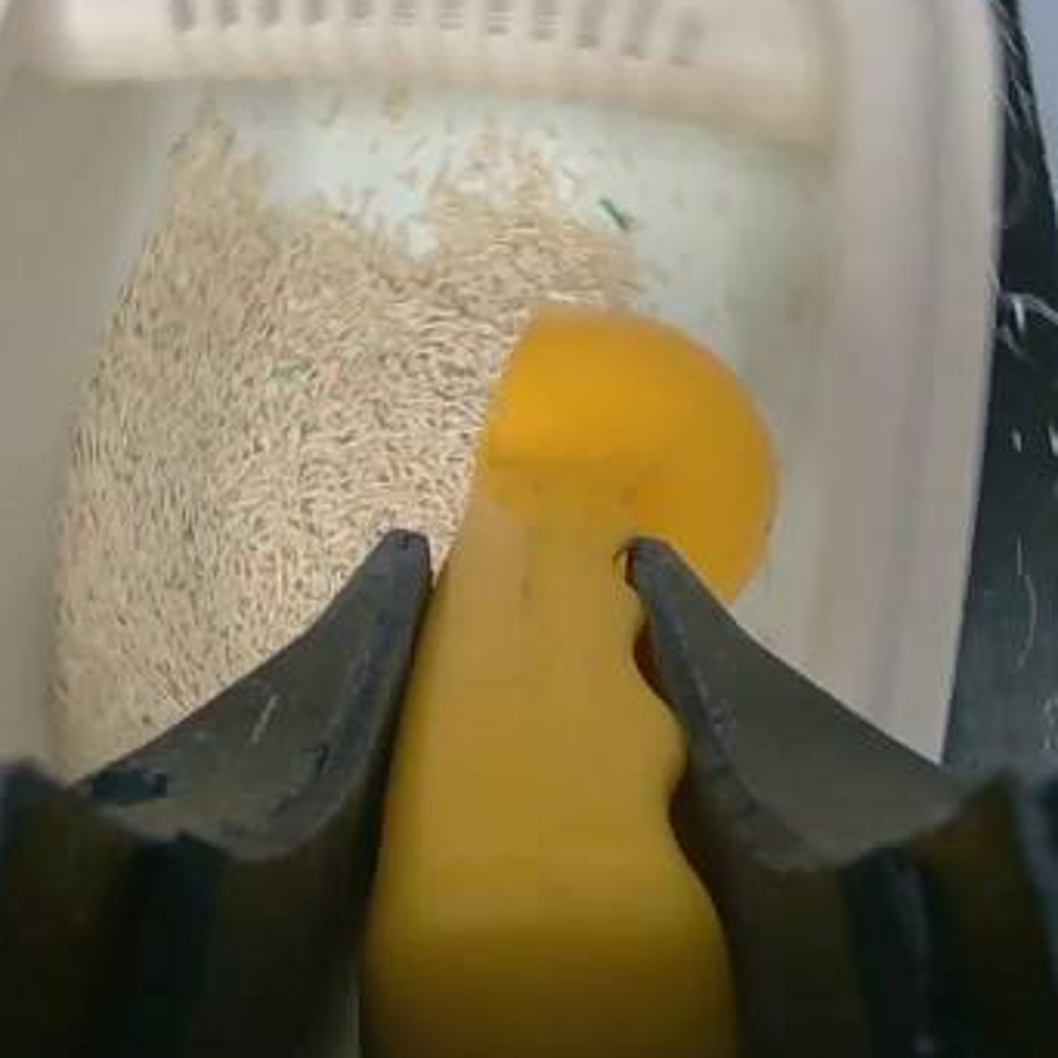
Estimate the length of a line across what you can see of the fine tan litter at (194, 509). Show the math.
True size ≈ 21.0 cm
Edges: (56, 696), (449, 167)
Size in the image = √((449 - 56)² + (696 - 167)²) = 659 px
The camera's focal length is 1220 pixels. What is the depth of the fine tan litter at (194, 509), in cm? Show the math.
Depth = focal length × true size / size in the image = 1220 × 21.0 / 659 = 38.9 cm
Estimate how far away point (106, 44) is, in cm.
31.9
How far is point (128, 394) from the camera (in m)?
0.387
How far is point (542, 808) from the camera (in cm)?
8.5
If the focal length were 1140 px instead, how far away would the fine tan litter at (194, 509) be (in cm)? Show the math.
Depth = focal length × true size / size in the image = 1140 × 21.0 / 659 = 36.3 cm
